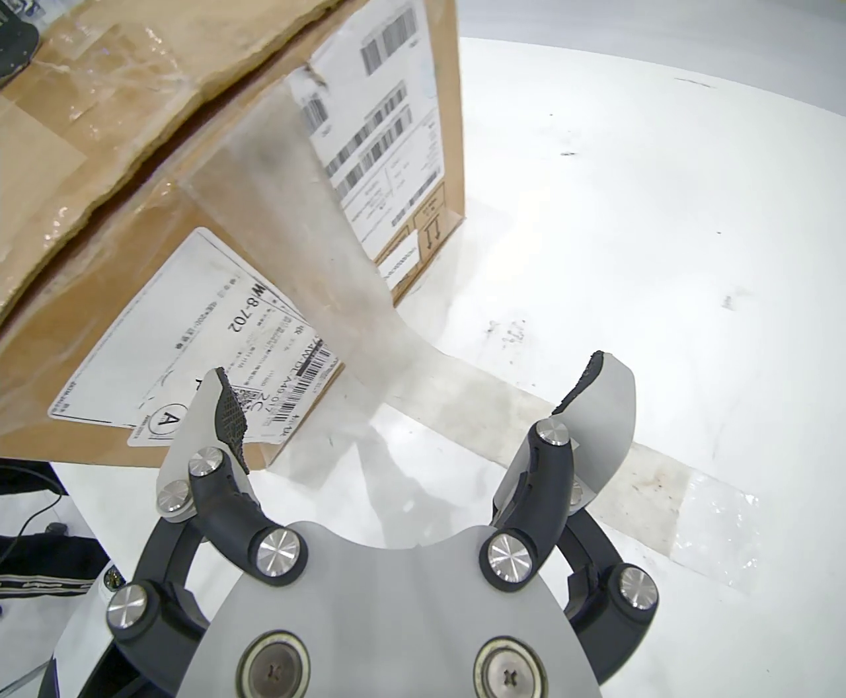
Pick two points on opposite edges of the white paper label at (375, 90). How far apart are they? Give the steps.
True span ≈ 8.8 cm
Edge pixels: (347, 21), (420, 200)
Apparent span = √((420 − 347)² + (200 − 21)²) = 193 px
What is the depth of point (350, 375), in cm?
21.8
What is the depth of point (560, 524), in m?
0.062
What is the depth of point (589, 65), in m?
0.290
